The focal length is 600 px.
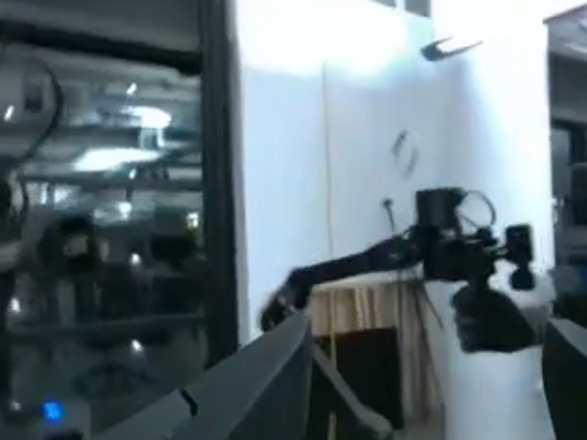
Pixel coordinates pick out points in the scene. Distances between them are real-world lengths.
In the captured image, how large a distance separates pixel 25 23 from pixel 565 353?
4.232m

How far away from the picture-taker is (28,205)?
0.614 meters

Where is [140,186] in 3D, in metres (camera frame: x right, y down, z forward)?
(-0.953, -0.208, 3.966)

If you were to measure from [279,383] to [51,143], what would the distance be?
409.2 cm

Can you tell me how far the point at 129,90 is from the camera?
4.038m

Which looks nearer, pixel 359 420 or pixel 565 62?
pixel 359 420

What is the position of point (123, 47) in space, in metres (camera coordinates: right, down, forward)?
(-1.058, -1.091, 3.997)

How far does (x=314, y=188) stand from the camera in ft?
11.309

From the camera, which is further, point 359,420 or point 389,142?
point 389,142

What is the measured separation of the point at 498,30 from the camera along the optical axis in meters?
2.828

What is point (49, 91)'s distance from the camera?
3.904 m

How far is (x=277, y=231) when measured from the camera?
11.026ft

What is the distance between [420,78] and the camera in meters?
3.423

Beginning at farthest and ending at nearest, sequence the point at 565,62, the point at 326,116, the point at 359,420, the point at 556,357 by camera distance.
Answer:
the point at 565,62 > the point at 326,116 > the point at 359,420 > the point at 556,357

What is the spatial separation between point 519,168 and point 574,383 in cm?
315.3

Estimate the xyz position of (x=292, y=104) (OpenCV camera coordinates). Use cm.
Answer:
(0.6, -64.9, 345.2)

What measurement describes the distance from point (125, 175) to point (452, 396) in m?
2.404

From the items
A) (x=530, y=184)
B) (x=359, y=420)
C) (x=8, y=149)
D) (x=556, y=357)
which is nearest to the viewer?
(x=556, y=357)

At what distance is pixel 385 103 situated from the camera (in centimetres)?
361.3

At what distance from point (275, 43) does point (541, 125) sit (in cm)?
152.5

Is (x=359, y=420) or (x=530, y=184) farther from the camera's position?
(x=530, y=184)

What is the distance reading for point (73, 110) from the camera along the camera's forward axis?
3.933 metres

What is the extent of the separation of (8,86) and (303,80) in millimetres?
1794
